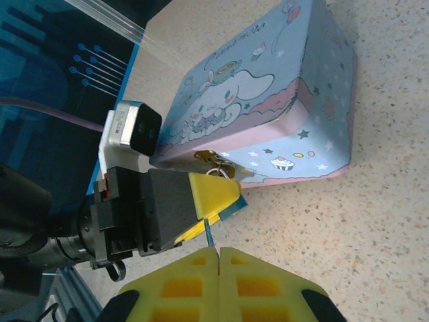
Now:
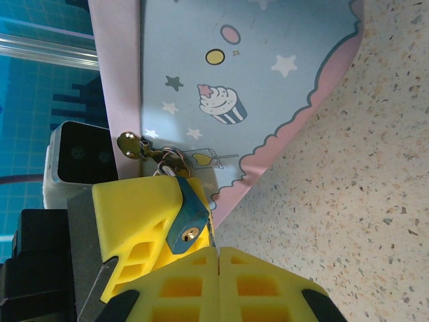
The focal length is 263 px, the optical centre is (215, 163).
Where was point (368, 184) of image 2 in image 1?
[302, 189]
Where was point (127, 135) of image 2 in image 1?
moved
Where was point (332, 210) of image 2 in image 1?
[275, 200]
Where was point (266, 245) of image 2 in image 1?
hidden
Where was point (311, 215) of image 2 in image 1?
[259, 199]
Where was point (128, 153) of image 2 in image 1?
moved
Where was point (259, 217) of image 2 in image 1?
hidden
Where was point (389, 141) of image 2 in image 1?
hidden
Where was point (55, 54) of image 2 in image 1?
out of view
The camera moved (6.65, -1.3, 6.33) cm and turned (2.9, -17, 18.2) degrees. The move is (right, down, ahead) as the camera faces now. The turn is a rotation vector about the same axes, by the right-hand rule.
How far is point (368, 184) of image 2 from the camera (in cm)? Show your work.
In image 1: (302, 189)
Lens distortion: small
Corrected for the turn = (302, 189) rotated by (-2.9, 17, -18.2) degrees = (408, 161)
Shift in x = 408 - 368 = 40 px
Pixels from centre = 408 - 215 = 193 px
Depth = (focal length · move right - pixels from centre · move ahead) / shift = (263 · 6.65 - 193 · 6.33) / 40 = (1748.95 - 1221.69) / 40 = 527.26 / 40 = 13.2 cm
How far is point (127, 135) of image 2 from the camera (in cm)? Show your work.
In image 1: it moved, so can't triangulate
Depth ≈ 11.5 cm
